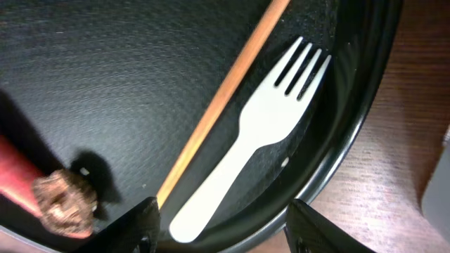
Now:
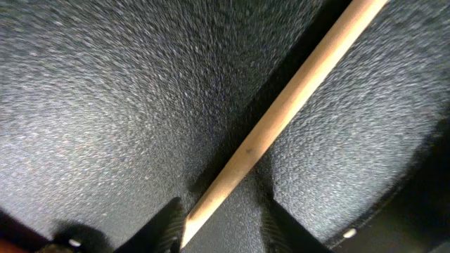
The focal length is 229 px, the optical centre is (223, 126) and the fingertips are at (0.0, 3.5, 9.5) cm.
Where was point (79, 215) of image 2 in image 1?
[102, 147]
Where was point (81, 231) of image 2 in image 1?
[94, 161]
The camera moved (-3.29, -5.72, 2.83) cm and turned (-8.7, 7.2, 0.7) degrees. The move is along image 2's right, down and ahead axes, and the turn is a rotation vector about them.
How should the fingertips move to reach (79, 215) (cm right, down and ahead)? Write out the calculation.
Match in image 1: (102, 147)
Lens distortion: small
Corrected for the turn = (102, 147) rotated by (8.7, -7.2, -0.7) degrees = (63, 114)
Disparity in y = 114 - 215 = -101 px
Pixels from centre = 114 - 126 = -12 px
Depth = (focal length · move down - pixels from centre · move ahead) / disparity = (229 · (-5.72) - (-12) · 2.83) / (-101) = (-1309.88 - (-33.96)) / (-101) = -1275.92 / (-101) = 12.6 cm
Right of the camera = (x - centre x) · depth / focal length = (79 - 223) · 12.6 / 229 = -7.9 cm
Down from the camera = (y - centre y) · depth / focal length = (215 - 126) · 12.6 / 229 = 4.9 cm
From the fingertips = (right, down, depth) - fingertips = (-7.9, 4.9, 12.6) - (0.0, 3.5, 9.5) = (-7.9, 1.4, 3.1) cm
Would the fingertips close on that exact spot? no
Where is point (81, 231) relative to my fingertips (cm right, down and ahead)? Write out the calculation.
Match in image 1: (94, 161)
Lens distortion: small
Corrected for the turn = (94, 161) rotated by (8.7, -7.2, -0.7) degrees = (55, 129)
Disparity in y = 129 - 231 = -102 px
Pixels from centre = 129 - 126 = 3 px
Depth = (focal length · move down - pixels from centre · move ahead) / disparity = (229 · (-5.72) - 3 · 2.83) / (-102) = (-1309.88 - 8.49) / (-102) = -1318.37 / (-102) = 12.9 cm
Right of the camera = (x - centre x) · depth / focal length = (81 - 223) · 12.9 / 229 = -8.0 cm
Down from the camera = (y - centre y) · depth / focal length = (231 - 126) · 12.9 / 229 = 5.9 cm
From the fingertips = (right, down, depth) - fingertips = (-8.0, 5.9, 12.9) - (0.0, 3.5, 9.5) = (-8.0, 2.4, 3.4) cm
Would the fingertips close on that exact spot? no
